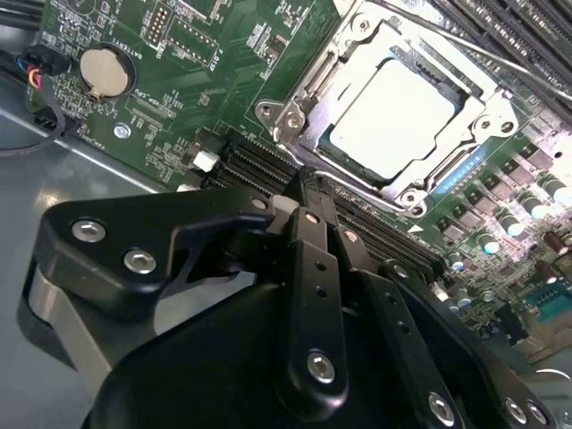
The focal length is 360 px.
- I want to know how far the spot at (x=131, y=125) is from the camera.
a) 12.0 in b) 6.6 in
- b) 6.6 in
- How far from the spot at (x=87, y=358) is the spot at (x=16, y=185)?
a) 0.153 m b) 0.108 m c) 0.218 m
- b) 0.108 m
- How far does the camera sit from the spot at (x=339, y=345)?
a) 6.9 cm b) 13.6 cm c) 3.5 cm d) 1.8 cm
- a) 6.9 cm
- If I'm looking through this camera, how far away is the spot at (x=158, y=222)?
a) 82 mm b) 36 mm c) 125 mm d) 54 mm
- a) 82 mm
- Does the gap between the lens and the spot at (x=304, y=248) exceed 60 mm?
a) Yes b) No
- a) Yes
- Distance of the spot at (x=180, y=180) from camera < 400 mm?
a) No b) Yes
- b) Yes
